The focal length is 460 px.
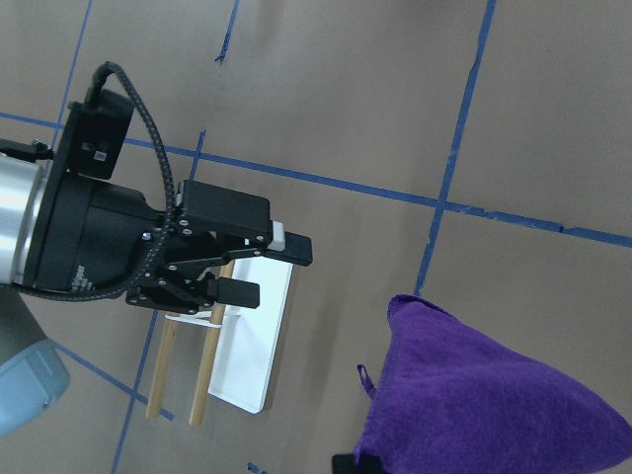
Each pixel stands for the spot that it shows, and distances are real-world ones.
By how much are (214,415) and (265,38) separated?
56.7 centimetres

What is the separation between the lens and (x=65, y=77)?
94.7cm

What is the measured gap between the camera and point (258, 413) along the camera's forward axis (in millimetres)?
626

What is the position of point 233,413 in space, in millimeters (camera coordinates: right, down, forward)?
(-118, 251, 645)

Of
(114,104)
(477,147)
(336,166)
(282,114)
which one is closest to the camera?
(114,104)

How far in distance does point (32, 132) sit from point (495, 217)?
3.166ft

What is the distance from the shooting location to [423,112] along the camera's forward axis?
559 millimetres

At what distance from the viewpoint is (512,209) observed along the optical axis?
0.497 meters

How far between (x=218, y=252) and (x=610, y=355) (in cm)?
38.5

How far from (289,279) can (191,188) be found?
342 mm

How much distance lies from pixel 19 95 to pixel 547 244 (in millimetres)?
1118

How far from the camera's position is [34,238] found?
267 mm

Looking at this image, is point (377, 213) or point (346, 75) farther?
point (346, 75)

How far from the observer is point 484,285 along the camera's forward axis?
50.1 cm

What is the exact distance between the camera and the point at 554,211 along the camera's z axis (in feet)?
1.562

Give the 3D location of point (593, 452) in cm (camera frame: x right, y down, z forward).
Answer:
(13.0, 10.2, 21.4)

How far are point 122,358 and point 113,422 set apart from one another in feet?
0.346

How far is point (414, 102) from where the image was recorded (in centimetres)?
56.6

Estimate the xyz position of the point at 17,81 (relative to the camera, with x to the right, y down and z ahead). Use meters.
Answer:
(-0.687, -0.353, 1.041)

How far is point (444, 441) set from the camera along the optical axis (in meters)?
0.189

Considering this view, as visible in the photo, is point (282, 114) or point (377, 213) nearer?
point (377, 213)

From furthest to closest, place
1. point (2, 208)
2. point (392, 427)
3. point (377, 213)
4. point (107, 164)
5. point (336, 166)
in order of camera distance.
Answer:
point (336, 166), point (377, 213), point (107, 164), point (2, 208), point (392, 427)
